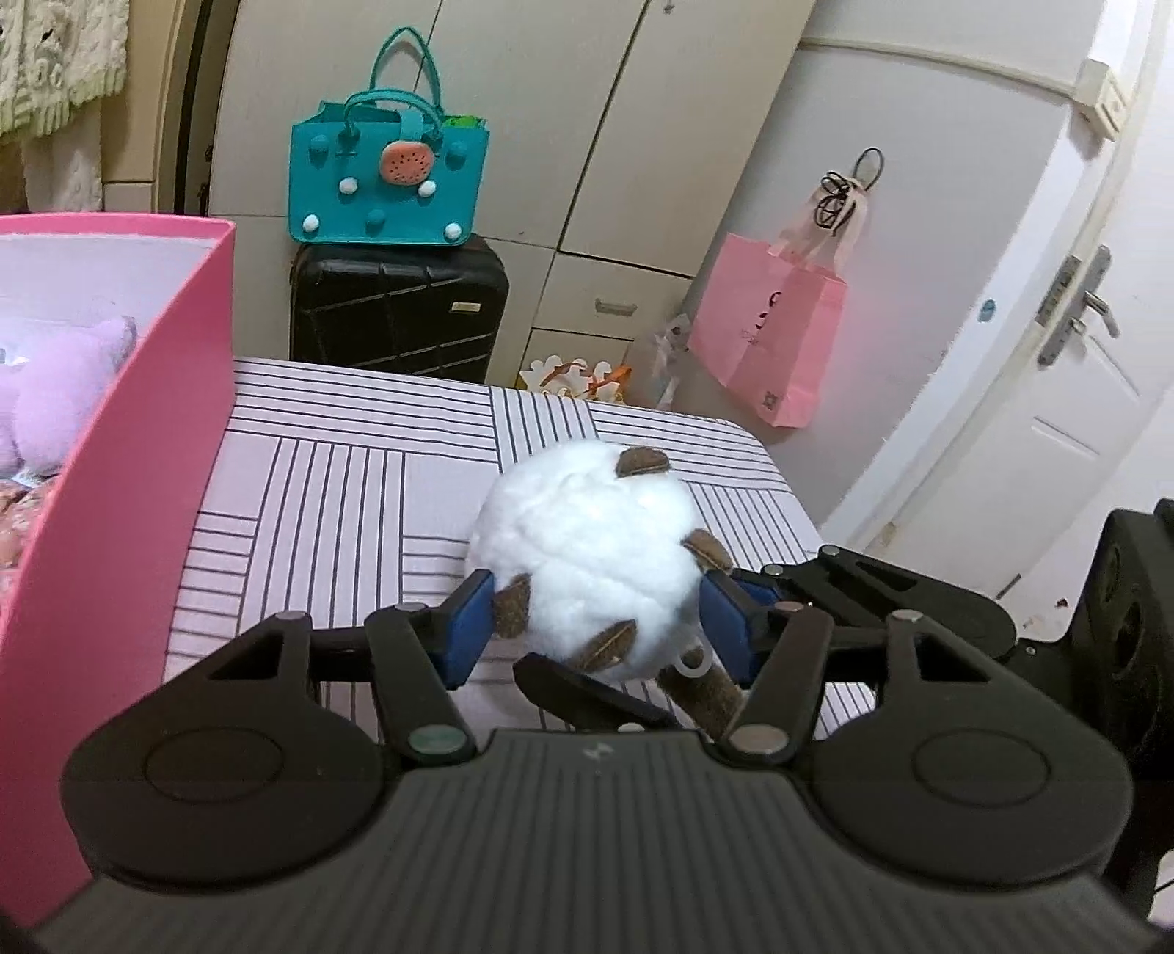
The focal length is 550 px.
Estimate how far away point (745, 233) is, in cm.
108.1
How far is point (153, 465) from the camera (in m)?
0.149
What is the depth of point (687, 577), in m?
0.151
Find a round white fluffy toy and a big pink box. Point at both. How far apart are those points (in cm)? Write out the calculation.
Round white fluffy toy: pixel (588, 544), depth ≈ 14.9 cm
Big pink box: pixel (147, 470), depth ≈ 14.4 cm
Difference in the image plane ≈ 15.4 cm
Depth difference = 14.9 − 14.4 = 0.5 cm
Total distance = √(difference in the image plane² + depth difference²) = √(15.4² + 0.5²) = 15.4 cm
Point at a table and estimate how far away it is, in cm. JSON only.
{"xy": [353, 470], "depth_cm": 27.1}
